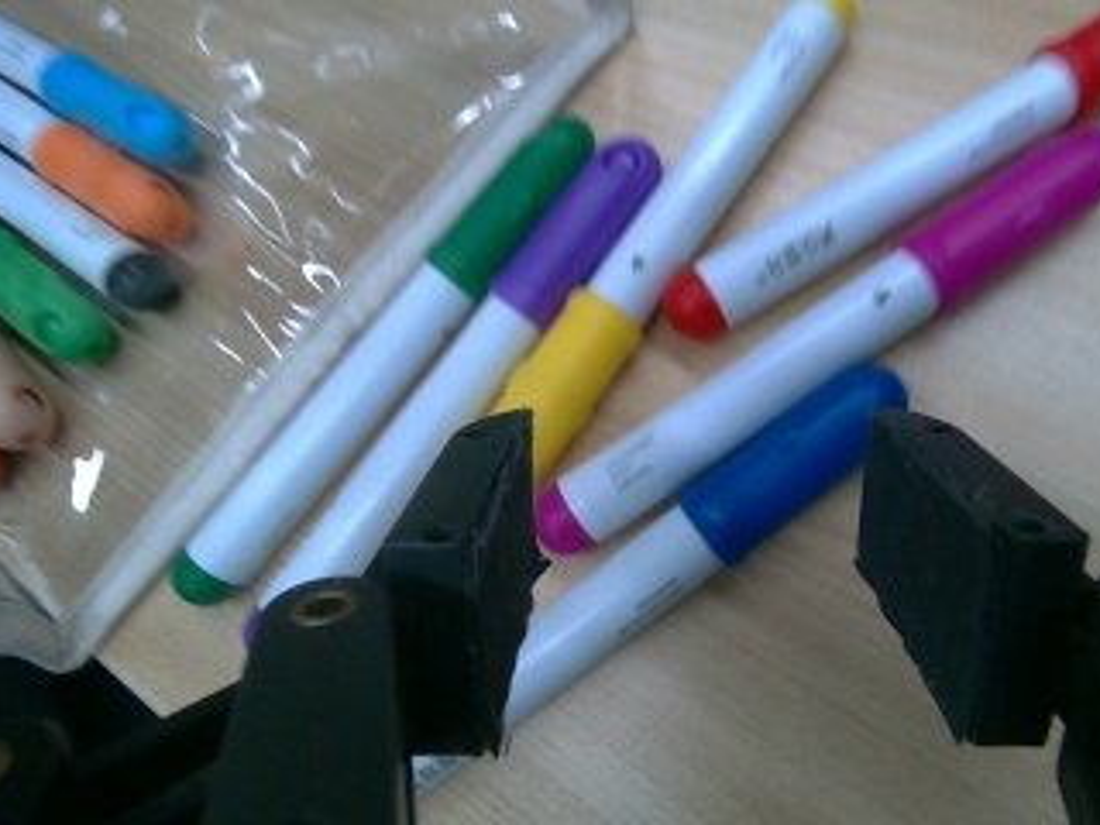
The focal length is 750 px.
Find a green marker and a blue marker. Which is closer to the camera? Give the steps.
Green marker: pixel (383, 352), depth: about 16.3 cm
Blue marker: pixel (709, 524), depth: about 13.7 cm
Depths: 13.7 < 16.3
Closer to the camera: blue marker
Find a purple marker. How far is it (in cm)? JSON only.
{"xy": [479, 352], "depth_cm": 15.6}
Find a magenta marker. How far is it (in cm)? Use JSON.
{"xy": [847, 324], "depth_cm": 14.2}
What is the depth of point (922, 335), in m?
0.154
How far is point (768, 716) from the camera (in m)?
0.142
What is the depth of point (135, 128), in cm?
18.8
